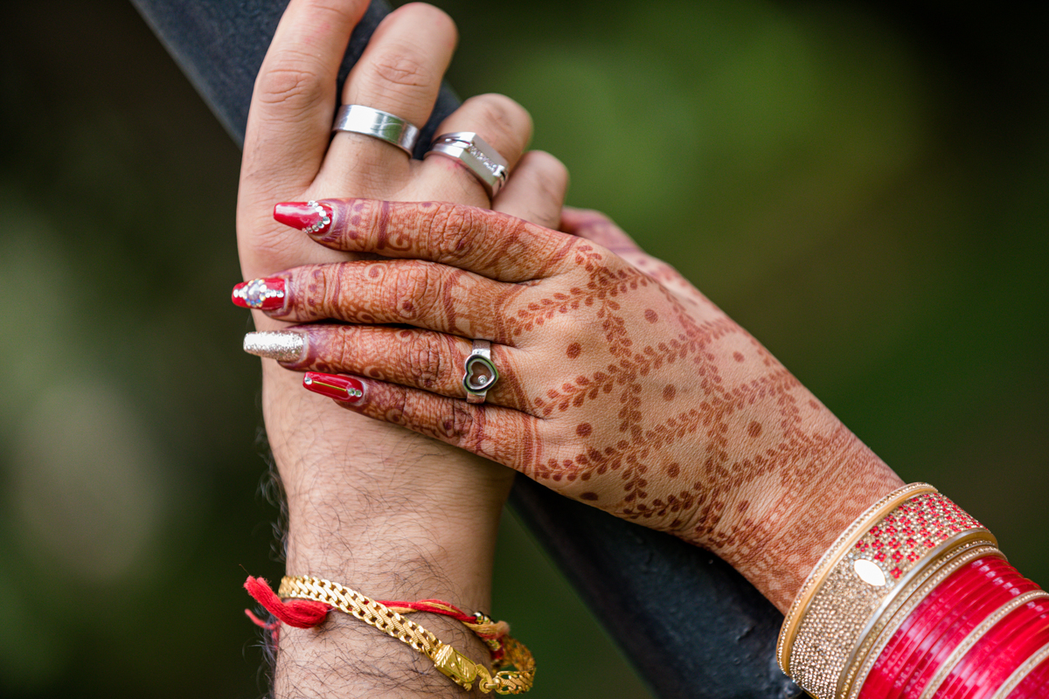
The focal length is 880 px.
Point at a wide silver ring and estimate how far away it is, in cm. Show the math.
Position in the image: (377, 126)
Endpoints: (336, 114), (418, 138)
Size in the image = sqrt((418 - 336)^2 + (138 - 114)^2) = 85 px
Actual size ≈ 2.1 cm
Distance from the camera = focal length * actual size / size in the image = 880 * 2.1 / 85 = 21.7 cm
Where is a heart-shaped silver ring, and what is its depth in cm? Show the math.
Position in the image: (479, 372)
Endpoints: (475, 401), (483, 340)
Size in the image = sqrt((483 - 475)^2 + (401 - 340)^2) = 62 px
Actual size ≈ 1.4 cm
Distance from the camera = focal length * actual size / size in the image = 880 * 1.4 / 62 = 19.9 cm
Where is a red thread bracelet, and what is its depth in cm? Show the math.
Position in the image: (320, 611)
Endpoints: (246, 609), (509, 630)
Size in the image = sqrt((509 - 246)^2 + (630 - 609)^2) = 264 px
Actual size ≈ 6.2 cm
Distance from the camera = focal length * actual size / size in the image = 880 * 6.2 / 264 = 20.7 cm
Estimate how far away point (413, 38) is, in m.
0.224
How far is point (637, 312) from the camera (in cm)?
20.9
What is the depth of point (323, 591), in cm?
20.7
